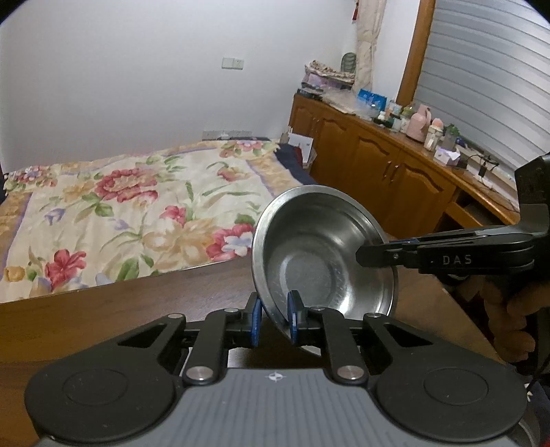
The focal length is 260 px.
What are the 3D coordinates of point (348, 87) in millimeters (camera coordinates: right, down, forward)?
(556, -1178, 1704)

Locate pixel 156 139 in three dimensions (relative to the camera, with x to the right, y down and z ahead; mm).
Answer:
(-902, -726, 1645)

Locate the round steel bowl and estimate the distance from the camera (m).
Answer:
[323,254], 0.216 m

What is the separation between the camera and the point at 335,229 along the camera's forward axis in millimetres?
216

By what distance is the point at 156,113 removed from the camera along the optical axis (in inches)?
60.08

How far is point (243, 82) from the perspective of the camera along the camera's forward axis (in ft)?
5.469

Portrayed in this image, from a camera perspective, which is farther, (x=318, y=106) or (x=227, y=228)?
(x=318, y=106)

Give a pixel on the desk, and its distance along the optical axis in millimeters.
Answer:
(120, 309), 197 millimeters

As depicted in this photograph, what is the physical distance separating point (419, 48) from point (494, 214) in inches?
48.16

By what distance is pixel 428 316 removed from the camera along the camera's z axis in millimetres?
263

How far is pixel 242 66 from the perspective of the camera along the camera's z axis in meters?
1.577

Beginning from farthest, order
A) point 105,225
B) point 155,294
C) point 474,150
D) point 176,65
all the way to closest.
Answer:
point 176,65
point 474,150
point 105,225
point 155,294

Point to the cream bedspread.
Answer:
[131,213]

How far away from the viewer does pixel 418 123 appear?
4.051 ft

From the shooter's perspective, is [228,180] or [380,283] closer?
[380,283]

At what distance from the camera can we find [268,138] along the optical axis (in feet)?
6.889

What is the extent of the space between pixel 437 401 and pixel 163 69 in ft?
6.323

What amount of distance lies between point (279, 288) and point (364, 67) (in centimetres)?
199.7

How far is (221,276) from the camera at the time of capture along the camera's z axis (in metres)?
0.257

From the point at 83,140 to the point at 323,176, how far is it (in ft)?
5.903
